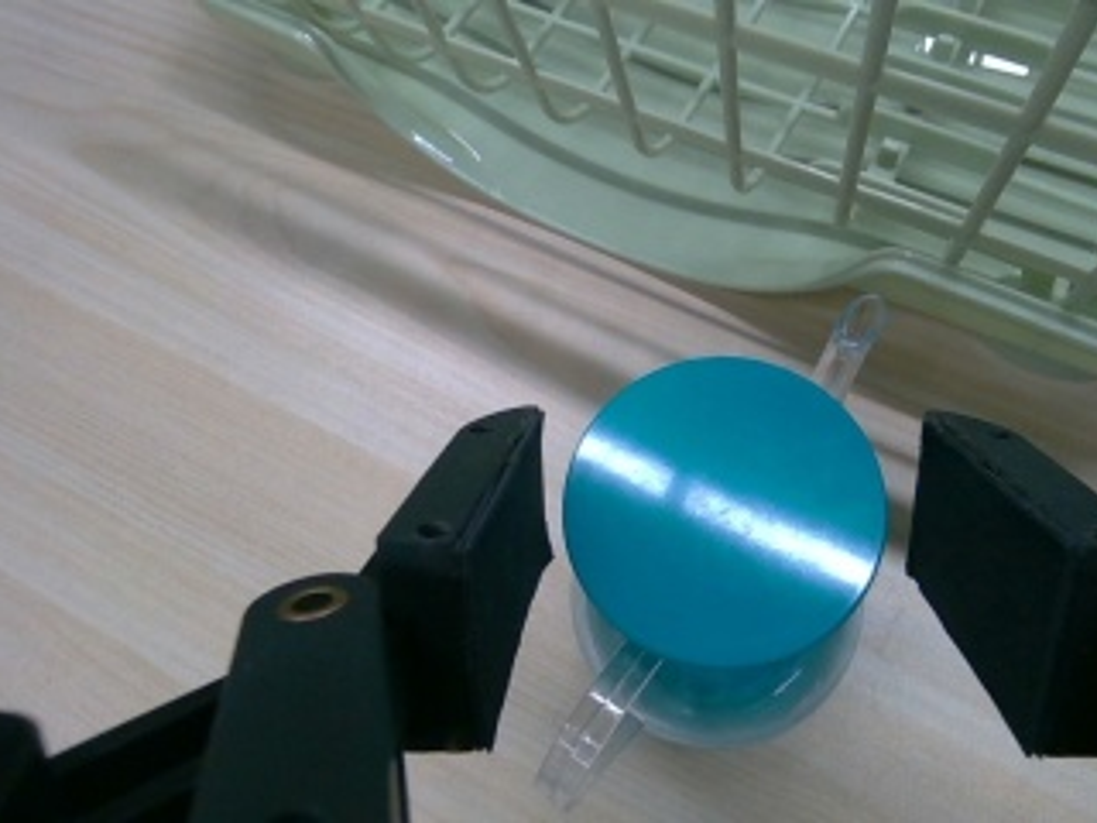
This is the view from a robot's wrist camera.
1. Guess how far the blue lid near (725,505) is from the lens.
About 0.087 metres
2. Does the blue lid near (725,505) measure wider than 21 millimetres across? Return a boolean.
True
